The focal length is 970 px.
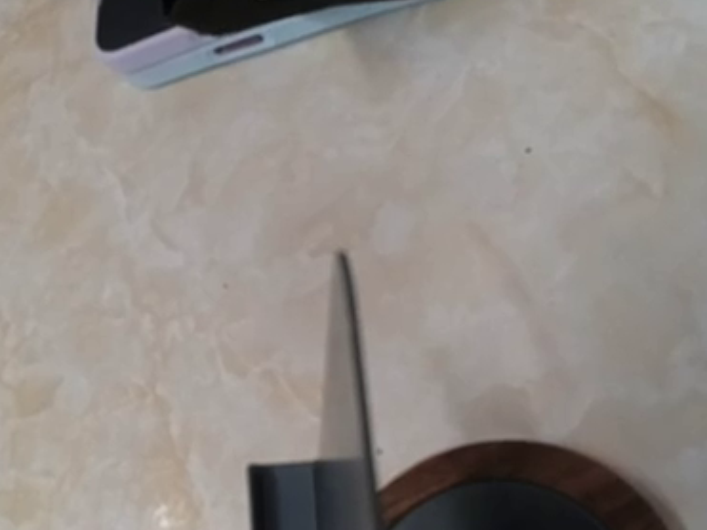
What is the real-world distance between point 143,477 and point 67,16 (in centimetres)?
21.6

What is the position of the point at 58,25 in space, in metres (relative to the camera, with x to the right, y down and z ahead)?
(-0.126, -0.104, 0.402)

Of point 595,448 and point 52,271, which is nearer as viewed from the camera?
point 595,448

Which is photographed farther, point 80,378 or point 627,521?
point 80,378

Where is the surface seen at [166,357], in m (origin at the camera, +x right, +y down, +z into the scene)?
(-0.059, 0.029, 0.303)

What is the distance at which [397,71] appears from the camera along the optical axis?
31.7 cm

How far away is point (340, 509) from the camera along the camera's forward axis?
147 millimetres

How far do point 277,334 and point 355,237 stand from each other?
3.8 cm

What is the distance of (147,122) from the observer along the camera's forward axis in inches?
13.88

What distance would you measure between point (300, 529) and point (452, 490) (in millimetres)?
53

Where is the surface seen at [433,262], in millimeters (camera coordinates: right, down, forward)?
(23, -1, 281)

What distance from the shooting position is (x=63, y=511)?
29.2cm

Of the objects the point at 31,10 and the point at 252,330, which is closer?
the point at 252,330

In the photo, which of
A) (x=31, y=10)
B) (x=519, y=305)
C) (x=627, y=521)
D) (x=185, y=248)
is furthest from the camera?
(x=31, y=10)

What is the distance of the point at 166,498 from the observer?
11.04 inches

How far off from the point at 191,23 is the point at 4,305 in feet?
0.433

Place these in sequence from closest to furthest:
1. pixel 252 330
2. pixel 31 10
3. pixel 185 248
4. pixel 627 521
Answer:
pixel 627 521 < pixel 252 330 < pixel 185 248 < pixel 31 10

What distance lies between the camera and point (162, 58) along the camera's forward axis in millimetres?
342

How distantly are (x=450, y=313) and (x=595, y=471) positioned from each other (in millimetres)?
64

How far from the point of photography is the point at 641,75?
281mm

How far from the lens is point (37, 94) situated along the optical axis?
1.271 feet

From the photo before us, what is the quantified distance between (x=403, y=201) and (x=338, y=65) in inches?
2.47

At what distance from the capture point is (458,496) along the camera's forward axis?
9.28 inches
